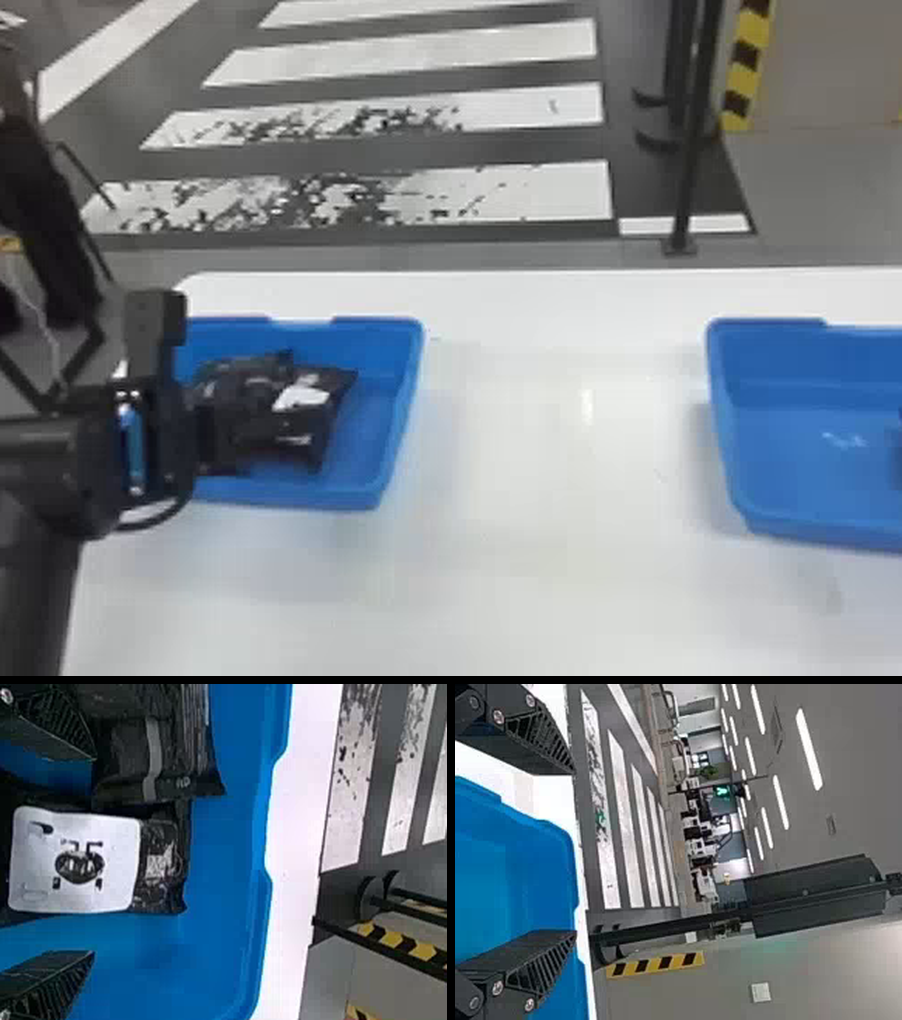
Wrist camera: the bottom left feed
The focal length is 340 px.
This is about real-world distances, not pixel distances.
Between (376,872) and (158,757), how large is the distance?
7.917ft

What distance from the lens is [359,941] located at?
1508mm

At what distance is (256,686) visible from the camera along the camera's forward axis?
0.689 ft

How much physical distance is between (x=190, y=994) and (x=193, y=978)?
1.4 cm

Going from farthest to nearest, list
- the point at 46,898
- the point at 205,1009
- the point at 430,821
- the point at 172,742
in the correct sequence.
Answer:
the point at 430,821 > the point at 205,1009 > the point at 172,742 > the point at 46,898

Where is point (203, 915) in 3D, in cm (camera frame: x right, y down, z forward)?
(-1.6, 5.1, 26.6)

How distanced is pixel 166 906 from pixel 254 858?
0.072 metres

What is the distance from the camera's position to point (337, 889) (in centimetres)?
202.9

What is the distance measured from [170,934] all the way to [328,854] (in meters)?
1.716

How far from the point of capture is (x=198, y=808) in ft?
0.833

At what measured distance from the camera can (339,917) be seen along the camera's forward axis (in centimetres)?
211.2

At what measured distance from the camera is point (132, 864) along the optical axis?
20.4 centimetres

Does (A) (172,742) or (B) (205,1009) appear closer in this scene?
(A) (172,742)

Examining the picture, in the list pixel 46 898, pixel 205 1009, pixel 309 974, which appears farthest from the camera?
pixel 309 974

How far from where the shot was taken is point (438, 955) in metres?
2.018

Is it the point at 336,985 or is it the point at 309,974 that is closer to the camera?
the point at 309,974

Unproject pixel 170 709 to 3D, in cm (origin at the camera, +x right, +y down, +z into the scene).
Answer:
(-3.0, -8.2, 19.3)

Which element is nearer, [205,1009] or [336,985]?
[205,1009]

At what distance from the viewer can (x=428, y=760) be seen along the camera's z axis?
2.504 meters

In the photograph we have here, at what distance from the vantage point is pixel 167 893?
0.236m

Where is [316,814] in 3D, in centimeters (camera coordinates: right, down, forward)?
(10.7, -4.3, 39.0)

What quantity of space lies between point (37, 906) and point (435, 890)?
3.838m

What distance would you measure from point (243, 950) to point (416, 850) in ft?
9.658
